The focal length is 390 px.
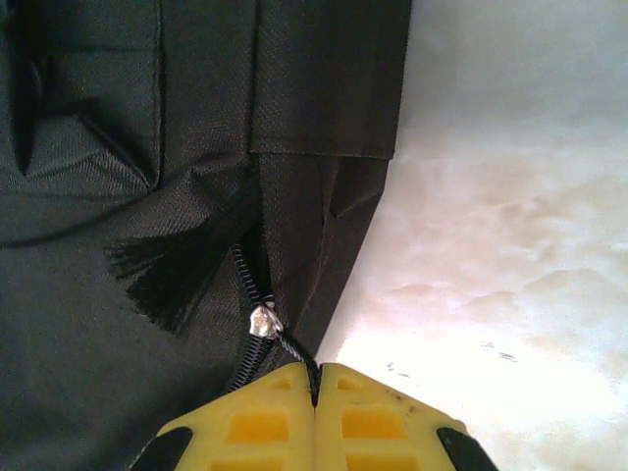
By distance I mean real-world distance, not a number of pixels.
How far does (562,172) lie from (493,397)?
110 mm

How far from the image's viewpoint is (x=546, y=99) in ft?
0.515

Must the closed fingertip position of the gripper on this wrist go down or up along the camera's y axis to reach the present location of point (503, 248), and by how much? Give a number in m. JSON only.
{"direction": "up", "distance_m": 0.031}

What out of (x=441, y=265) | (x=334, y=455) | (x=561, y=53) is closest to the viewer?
(x=334, y=455)

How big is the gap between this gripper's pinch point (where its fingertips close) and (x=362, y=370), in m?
0.135

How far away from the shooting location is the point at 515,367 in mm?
180

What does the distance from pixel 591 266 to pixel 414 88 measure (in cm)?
10.9

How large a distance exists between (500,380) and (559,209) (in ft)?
0.278

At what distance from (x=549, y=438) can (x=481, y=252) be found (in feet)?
0.304

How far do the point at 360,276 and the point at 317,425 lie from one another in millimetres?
148

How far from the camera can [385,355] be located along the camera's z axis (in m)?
0.211

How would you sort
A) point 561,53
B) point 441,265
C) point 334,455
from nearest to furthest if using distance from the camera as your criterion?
1. point 334,455
2. point 561,53
3. point 441,265

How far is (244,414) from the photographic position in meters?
0.070

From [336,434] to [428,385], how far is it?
15.7cm

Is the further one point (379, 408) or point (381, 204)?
point (381, 204)

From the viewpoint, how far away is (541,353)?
0.174 metres

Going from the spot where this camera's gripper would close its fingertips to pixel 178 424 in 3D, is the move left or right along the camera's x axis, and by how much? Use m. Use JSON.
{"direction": "left", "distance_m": 0.024}

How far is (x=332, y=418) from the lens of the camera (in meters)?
0.067

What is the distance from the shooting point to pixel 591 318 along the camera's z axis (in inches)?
6.40

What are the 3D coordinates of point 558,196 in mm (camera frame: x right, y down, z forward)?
(103, -18, 161)

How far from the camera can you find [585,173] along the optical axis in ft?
0.509

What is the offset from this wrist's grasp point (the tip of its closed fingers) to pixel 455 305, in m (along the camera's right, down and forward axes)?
(0.069, -0.003, 0.095)

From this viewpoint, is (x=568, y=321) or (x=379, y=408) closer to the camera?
(x=379, y=408)

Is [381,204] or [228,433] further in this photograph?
[381,204]

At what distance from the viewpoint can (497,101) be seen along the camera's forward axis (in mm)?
165

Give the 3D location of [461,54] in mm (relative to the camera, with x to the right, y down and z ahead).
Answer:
(65, -81, 168)

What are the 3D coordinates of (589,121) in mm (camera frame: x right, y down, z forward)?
(109, -47, 152)
